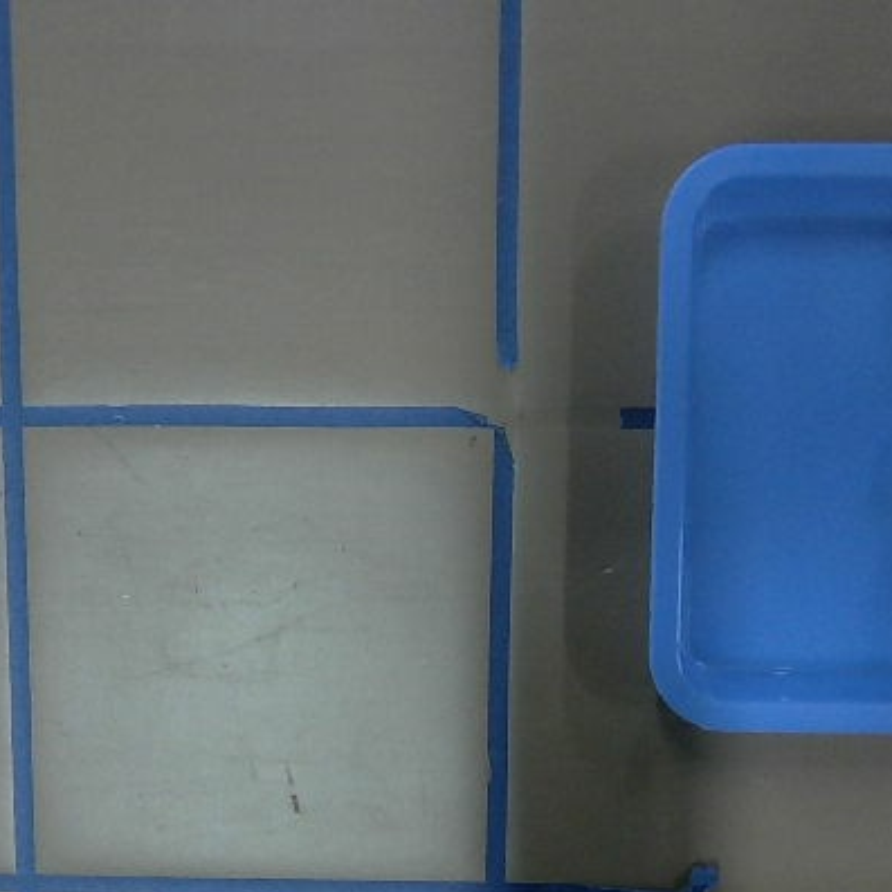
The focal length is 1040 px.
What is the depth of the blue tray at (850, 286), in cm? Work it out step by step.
True span ≈ 26.3 cm
Edge pixels: (887, 147), (887, 731)
Span in the image = 731 - 147 = 584 px
Depth = focal length × true span / span in the image = 1040 × 26.3 / 584 = 46.8 cm
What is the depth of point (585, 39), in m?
0.486
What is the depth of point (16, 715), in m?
0.528
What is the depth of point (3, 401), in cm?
51.2
